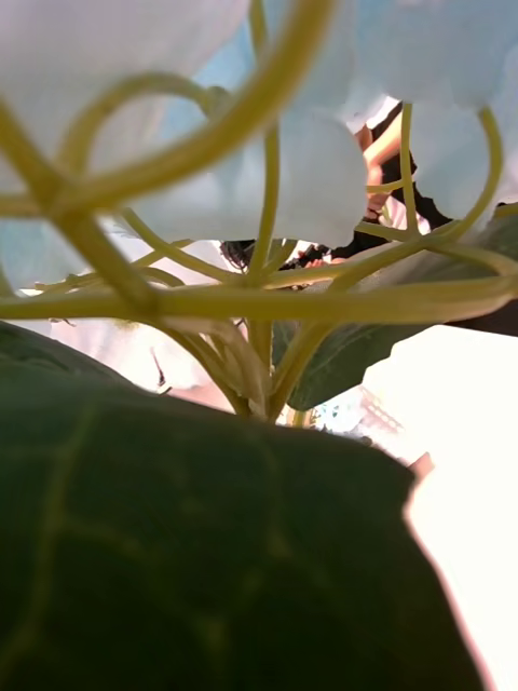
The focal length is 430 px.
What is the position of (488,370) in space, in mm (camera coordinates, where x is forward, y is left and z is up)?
(588, -327, -33)

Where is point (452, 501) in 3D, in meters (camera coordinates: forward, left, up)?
(0.456, -0.216, -0.167)

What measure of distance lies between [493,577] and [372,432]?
0.28 m

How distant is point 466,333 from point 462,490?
329 mm

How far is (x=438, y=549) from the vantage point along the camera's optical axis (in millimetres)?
422

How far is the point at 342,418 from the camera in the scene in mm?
672

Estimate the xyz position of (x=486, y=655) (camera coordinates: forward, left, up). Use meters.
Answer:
(0.322, -0.178, -0.237)

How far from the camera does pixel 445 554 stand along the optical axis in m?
0.41

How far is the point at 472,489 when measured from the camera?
0.45m

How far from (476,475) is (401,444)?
128mm

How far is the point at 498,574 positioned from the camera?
1.192 feet

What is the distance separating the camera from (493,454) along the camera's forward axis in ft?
1.54

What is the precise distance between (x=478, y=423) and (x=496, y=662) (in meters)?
0.27

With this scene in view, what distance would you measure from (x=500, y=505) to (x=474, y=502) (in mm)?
27

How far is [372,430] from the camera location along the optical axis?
2.103 feet

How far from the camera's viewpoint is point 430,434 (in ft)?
1.85

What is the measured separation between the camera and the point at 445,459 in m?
0.51
